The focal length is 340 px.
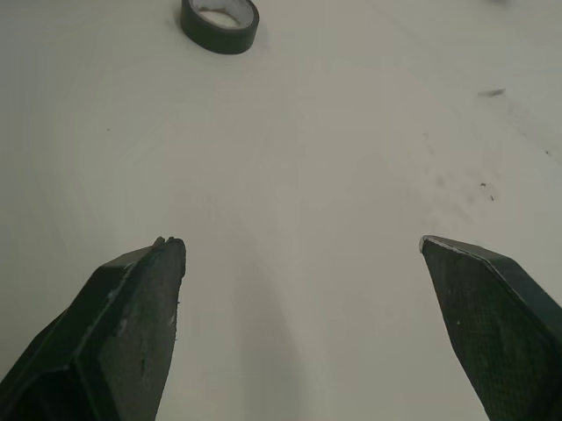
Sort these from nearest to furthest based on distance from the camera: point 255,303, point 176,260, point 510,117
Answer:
point 176,260 < point 255,303 < point 510,117

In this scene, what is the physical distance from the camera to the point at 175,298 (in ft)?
0.299

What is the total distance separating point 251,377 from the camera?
12.0cm

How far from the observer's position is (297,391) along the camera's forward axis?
0.402 feet

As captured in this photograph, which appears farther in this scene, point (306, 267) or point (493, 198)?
point (493, 198)

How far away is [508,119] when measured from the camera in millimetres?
255

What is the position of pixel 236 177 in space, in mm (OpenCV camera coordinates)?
(-21, -16, 159)

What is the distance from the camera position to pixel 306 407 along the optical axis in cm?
12.1

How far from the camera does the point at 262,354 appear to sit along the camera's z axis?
0.125m

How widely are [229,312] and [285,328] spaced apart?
0.023 meters

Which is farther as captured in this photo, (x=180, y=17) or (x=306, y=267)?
(x=180, y=17)

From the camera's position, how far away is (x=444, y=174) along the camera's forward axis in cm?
20.6

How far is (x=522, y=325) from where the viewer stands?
0.198ft

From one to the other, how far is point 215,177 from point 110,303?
101 millimetres

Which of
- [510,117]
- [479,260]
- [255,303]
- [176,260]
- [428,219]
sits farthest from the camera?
[510,117]

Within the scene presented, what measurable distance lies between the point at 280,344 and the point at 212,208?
0.203 ft

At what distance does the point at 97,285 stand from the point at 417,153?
0.630 ft

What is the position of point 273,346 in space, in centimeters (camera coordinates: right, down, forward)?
(-0.3, 5.0, 12.8)

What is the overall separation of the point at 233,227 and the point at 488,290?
10.0cm

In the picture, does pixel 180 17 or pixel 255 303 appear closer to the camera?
pixel 255 303

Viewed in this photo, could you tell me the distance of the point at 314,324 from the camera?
0.136 metres

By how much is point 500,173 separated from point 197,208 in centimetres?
19.6

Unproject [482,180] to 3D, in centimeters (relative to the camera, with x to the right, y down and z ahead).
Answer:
(12.6, -2.1, 21.4)
